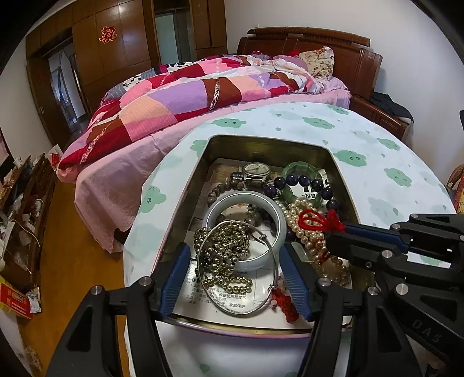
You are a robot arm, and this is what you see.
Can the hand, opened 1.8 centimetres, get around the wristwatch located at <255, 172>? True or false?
False

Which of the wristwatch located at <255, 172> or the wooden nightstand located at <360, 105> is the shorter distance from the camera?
The wristwatch, it seems.

